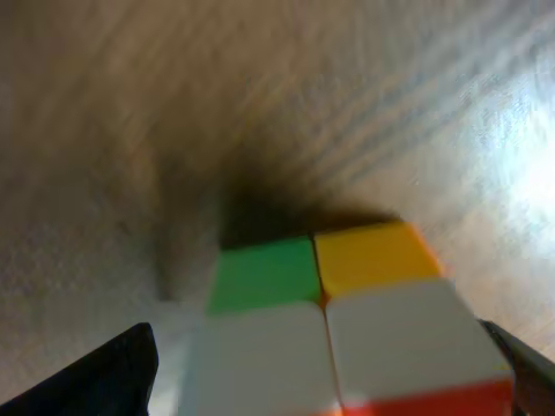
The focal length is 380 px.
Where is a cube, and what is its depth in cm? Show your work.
Location: (419, 359)
Edge pixels: (334, 362), (493, 344)
Apparent span = sqrt((493 - 334)^2 + (362 - 344)^2) = 160 px
Actual span: about 2.7 cm
Depth = focal length * actual span / apparent span = 380 * 2.7 / 160 = 6.4 cm
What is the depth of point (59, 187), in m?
0.09
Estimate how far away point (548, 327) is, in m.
0.12
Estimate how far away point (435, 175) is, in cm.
9.2
